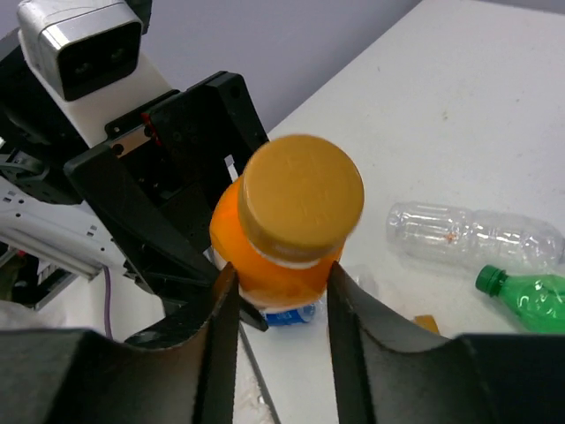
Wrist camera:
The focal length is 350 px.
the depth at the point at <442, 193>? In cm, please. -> about 48.5 centimeters
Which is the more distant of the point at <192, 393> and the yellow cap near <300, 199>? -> the yellow cap near <300, 199>
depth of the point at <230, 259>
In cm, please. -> about 14.6 centimeters
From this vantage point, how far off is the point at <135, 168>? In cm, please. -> about 19.9 centimeters
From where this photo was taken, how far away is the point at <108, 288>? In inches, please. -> about 29.8 inches
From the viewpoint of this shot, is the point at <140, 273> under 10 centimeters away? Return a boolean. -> false
